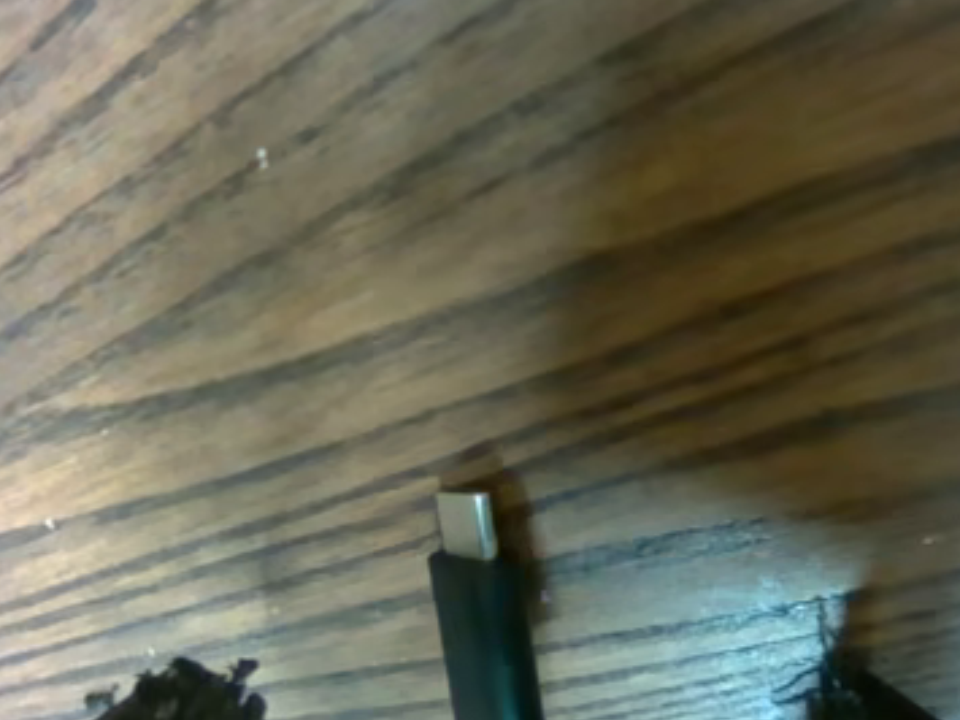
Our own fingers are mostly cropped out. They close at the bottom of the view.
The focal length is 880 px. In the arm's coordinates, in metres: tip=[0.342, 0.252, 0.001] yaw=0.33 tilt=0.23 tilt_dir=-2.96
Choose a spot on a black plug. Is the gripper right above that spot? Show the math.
Black plug: at (477, 580)
Spot straight below the gripper: (539, 704)
Gap right in the picture ≈ -0.008 m
Gap up in the picture ≈ 0.013 m
Picture right, in the arm's axes = (cos(yaw), sin(yaw)) = (cos(0.33), sin(0.33)) = (0.946, 0.324)
Picture up, in the arm's axes = (-sin(yaw), cos(yaw)) = (-0.324, 0.946)
Move = gap right · picture right + gap up · picture up = -0.008 · (0.946, 0.324) + 0.013 · (-0.324, 0.946) = (-0.012, 0.010) m
Target = tip + move = (0.342, 0.252) + (-0.012, 0.010) = (0.330, 0.262) m
Distance to move = √((-0.012)² + 0.010²) = 0.016 m
Lined up (within 0.02 m)? 0.016 < 0.02, so yes
